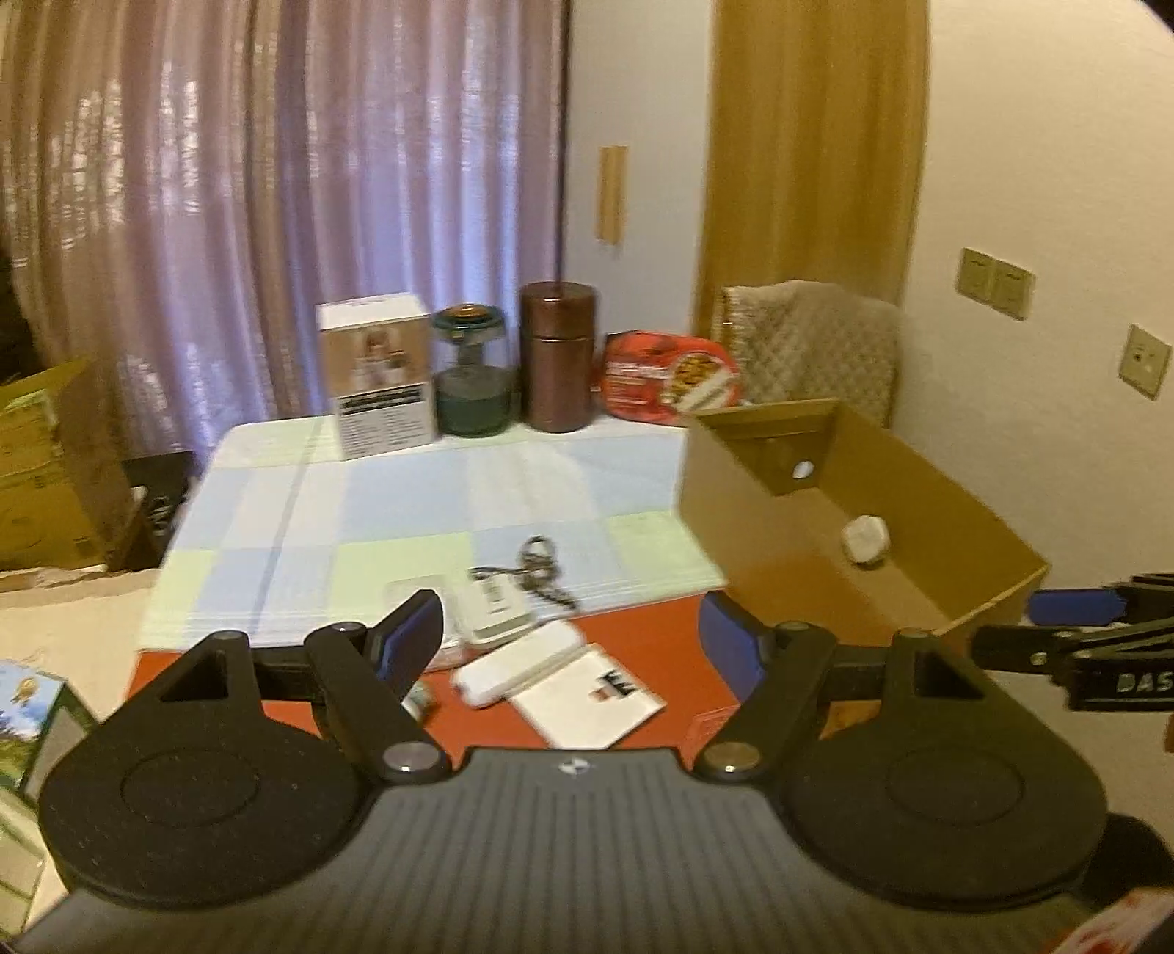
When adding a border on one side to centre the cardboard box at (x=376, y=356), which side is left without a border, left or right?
Right.

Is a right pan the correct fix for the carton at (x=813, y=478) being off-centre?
Yes.

